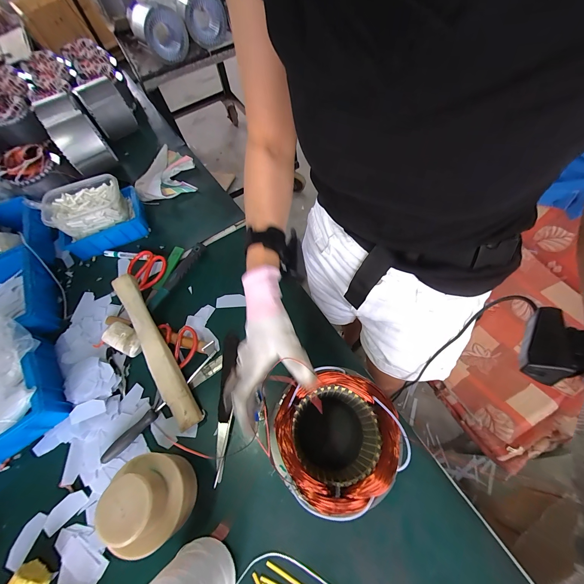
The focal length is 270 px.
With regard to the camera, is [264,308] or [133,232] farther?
[133,232]

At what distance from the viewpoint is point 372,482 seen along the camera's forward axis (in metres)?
0.277

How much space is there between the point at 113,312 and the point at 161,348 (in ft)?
0.602

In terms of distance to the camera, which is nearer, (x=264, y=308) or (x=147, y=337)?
(x=264, y=308)

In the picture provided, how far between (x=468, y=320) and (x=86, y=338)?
72.1 cm

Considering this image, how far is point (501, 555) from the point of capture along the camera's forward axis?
0.364 m

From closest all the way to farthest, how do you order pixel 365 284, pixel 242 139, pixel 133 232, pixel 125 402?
1. pixel 365 284
2. pixel 125 402
3. pixel 133 232
4. pixel 242 139

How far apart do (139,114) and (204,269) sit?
2.457 ft

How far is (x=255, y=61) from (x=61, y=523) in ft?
2.269

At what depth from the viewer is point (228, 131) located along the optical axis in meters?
2.006

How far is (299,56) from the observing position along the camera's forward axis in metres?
0.195

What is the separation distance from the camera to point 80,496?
433mm

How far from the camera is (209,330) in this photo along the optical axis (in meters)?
0.551

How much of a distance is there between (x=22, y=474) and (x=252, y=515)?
395 mm

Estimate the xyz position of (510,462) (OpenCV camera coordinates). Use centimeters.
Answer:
(47.5, 37.0, 57.7)

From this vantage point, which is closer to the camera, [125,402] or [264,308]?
[264,308]

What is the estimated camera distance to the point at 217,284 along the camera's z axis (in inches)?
24.23

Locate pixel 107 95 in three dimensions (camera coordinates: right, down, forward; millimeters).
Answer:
(-590, -625, 848)

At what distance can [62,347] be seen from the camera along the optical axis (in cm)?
55.3

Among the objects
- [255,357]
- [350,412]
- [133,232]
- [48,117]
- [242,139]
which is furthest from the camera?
[242,139]

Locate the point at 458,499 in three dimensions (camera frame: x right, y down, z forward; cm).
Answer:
(24.6, 30.6, 39.2)

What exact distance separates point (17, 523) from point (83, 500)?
10.2 cm

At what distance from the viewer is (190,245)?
0.660m
